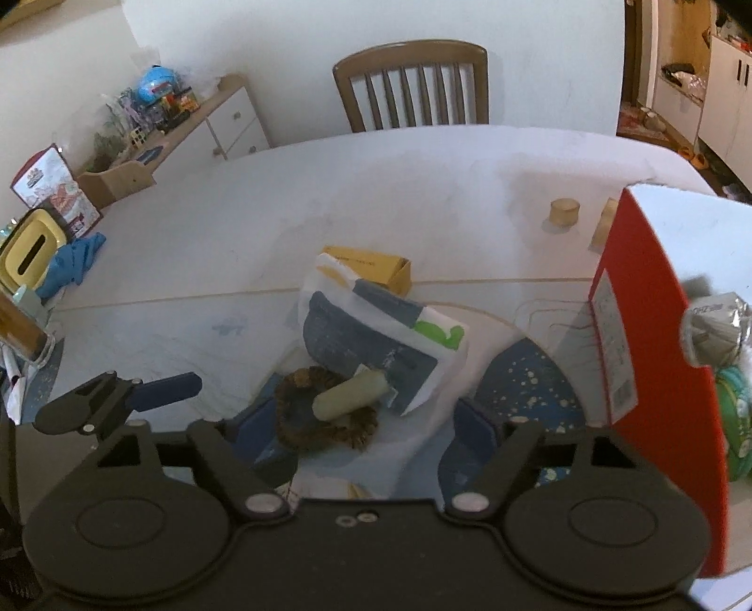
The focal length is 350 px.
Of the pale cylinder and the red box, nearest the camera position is the red box.
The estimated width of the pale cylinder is 1.9 cm.
